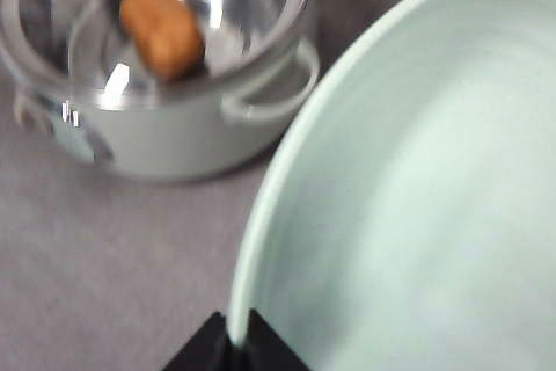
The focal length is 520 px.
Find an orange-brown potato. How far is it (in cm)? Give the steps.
Position in the image: (160, 24)
Edges: (135, 43), (191, 10)
Span in the image = √((191 − 135)² + (43 − 10)²) = 65 px
Physical span ≈ 5.2 cm
Distance = focal length × physical span ÷ span in the image = 520 × 5.2 ÷ 65 = 41.6 cm
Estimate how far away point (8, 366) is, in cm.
41.0
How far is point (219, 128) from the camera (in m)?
0.37
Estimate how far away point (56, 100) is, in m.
0.36
